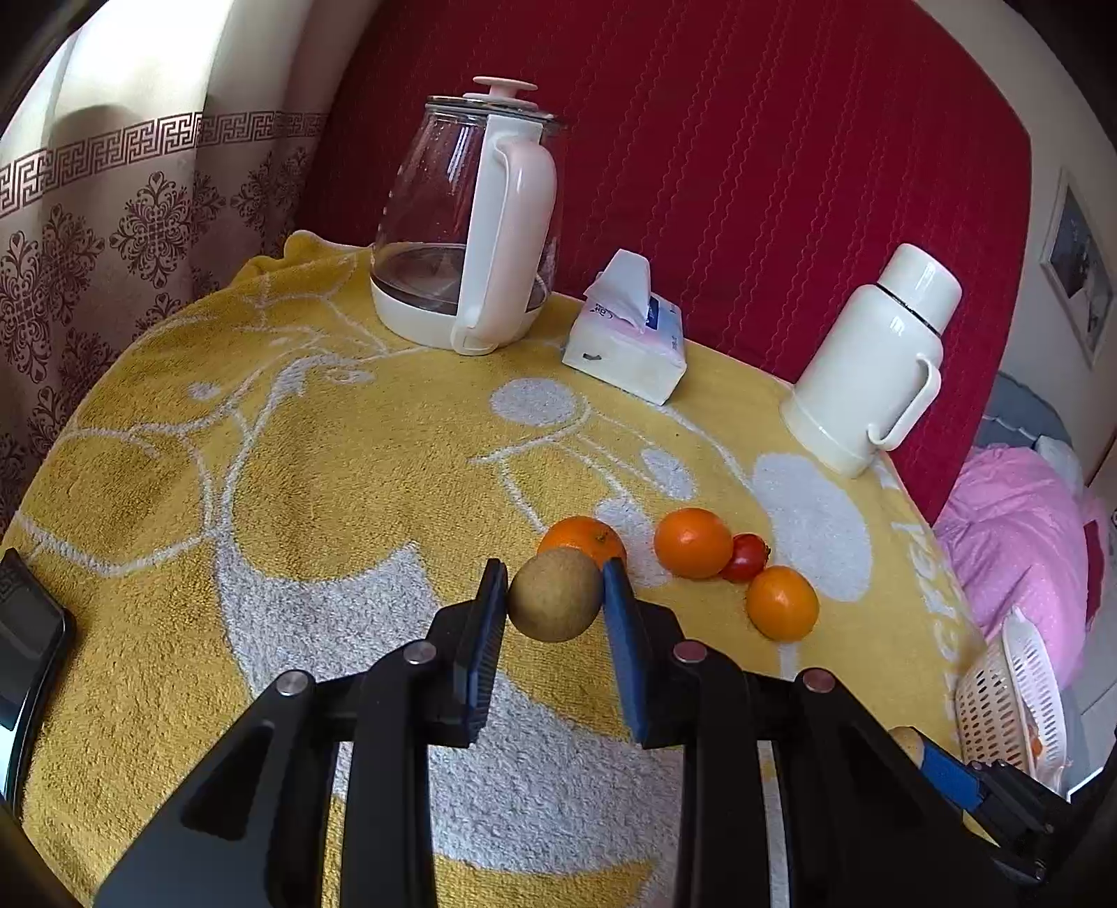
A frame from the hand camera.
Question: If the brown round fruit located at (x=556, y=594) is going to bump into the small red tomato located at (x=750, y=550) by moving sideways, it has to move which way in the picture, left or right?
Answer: right

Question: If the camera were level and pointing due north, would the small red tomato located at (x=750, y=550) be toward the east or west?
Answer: east

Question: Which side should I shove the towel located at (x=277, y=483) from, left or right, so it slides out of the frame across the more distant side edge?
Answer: left

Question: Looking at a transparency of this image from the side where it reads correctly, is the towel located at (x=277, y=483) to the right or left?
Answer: left

